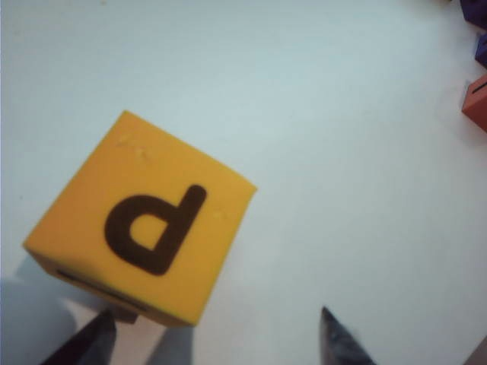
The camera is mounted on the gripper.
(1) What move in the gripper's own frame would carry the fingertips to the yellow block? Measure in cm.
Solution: 2 centimetres left, 2 centimetres up and 2 centimetres forward.
